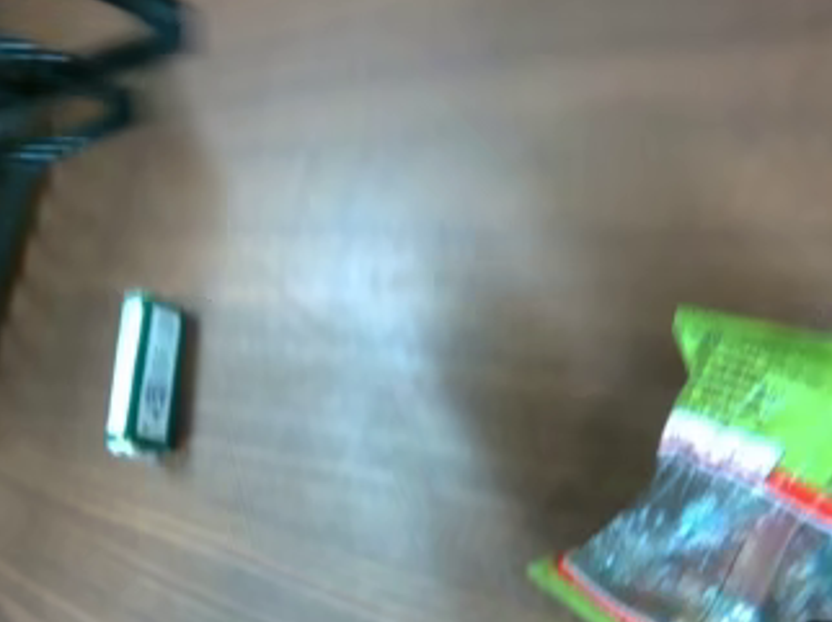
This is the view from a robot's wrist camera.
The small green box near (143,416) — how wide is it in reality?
~4 centimetres
